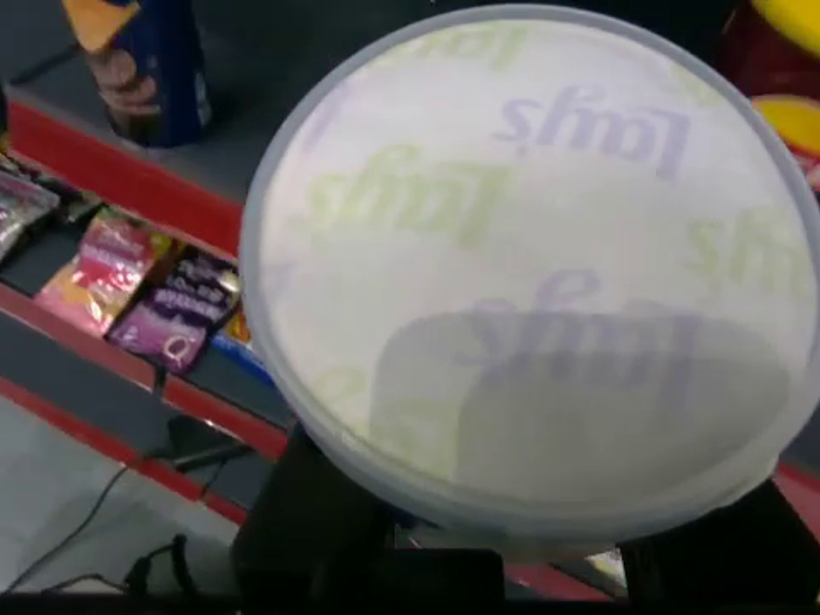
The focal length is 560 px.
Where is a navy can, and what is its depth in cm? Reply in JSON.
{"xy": [137, 36], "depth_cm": 29.0}
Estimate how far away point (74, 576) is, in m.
1.012
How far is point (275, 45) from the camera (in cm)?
43.5
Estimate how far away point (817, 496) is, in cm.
30.2
